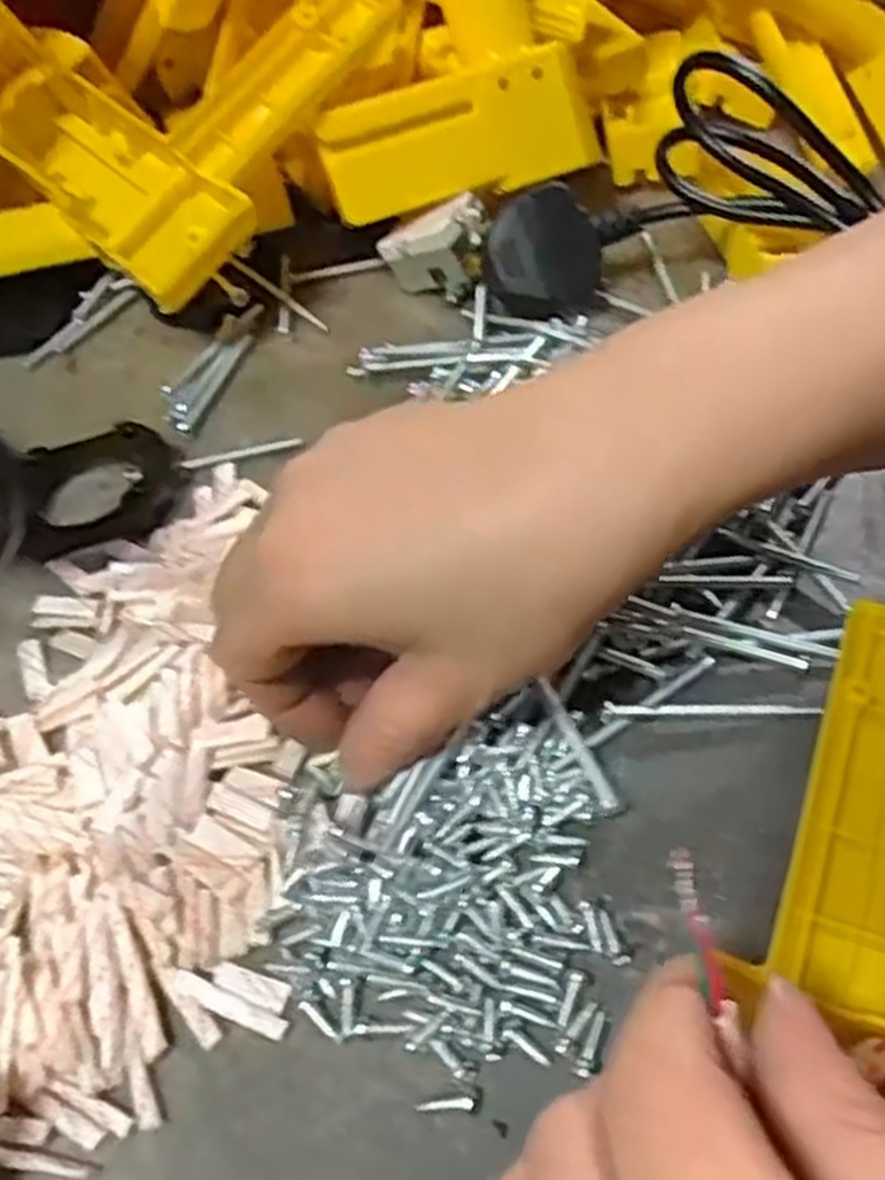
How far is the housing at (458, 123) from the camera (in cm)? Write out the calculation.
Edges: (327, 179), (586, 99)
Physical size: about 11.1 cm
Size in the image = sqrt((586 - 327)^2 + (179 - 99)^2) = 271 px
Focal length: about 970 px
Distance = focal length * physical size / size in the image = 970 * 11.1 / 271 = 39.7 cm
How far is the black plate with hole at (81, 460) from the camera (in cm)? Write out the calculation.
Edges: (27, 514), (188, 477)
Physical size: about 5.8 cm
Size in the image = sqrt((188 - 27)^2 + (514 - 477)^2) = 165 px
Distance = focal length * physical size / size in the image = 970 * 5.8 / 165 = 34.1 cm
